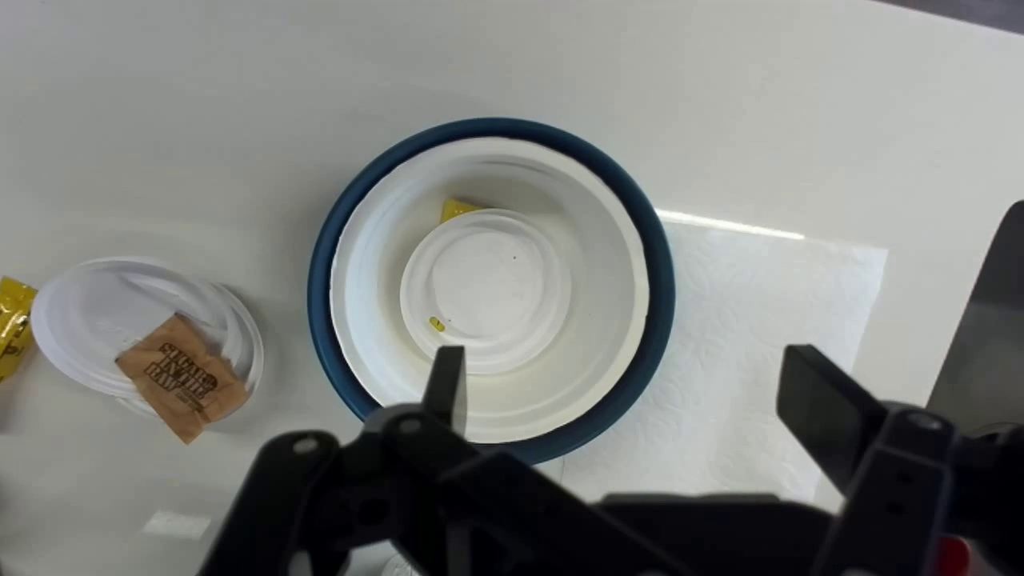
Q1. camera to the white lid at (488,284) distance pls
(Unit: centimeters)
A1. 33.8 cm.

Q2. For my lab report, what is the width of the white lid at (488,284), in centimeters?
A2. 9.4 cm.

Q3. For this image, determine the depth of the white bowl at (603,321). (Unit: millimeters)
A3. 316 mm.

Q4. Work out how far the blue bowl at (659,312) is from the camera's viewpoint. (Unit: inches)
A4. 11.7 in.

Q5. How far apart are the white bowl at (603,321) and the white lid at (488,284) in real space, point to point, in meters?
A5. 0.070 m.

